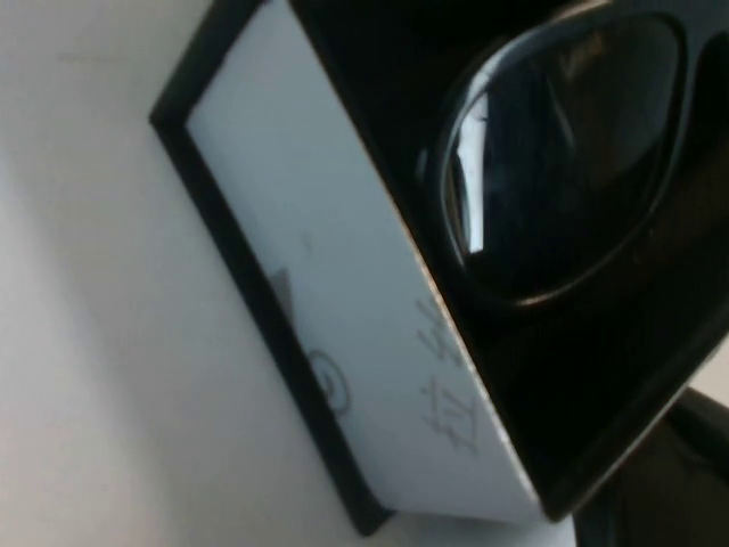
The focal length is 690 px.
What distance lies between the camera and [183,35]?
113 mm

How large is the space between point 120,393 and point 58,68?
49mm

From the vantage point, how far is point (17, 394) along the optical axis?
0.090 meters

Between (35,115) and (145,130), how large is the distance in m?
0.015

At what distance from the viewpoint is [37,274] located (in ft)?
0.311

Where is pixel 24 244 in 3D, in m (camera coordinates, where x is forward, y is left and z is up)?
(0.095, 0.046, 0.005)

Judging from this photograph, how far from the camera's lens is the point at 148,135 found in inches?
4.19

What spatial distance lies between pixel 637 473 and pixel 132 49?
0.093 m

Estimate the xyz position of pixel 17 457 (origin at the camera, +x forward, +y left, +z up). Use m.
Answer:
(0.089, 0.044, -0.022)

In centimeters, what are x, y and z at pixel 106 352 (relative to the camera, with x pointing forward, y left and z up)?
(9.7, 3.5, -1.0)

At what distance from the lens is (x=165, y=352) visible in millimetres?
100

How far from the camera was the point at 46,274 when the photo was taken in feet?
0.313

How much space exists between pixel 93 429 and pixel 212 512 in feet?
0.067

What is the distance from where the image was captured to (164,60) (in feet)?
0.362

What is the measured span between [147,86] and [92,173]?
0.017m

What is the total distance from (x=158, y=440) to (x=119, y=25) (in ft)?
0.210

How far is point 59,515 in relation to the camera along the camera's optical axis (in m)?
0.090

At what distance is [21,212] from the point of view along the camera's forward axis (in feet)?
0.314
